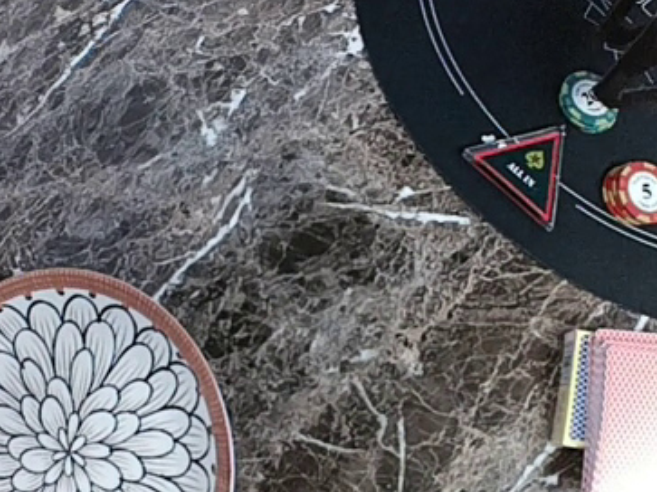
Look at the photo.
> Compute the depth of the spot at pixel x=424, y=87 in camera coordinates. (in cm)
38.7
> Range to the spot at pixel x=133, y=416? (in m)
0.327
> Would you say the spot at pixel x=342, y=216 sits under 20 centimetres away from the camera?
No
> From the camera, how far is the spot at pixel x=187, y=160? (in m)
0.380
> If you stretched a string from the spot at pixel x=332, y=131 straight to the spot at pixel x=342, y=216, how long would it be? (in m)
0.056
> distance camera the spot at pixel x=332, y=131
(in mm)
382
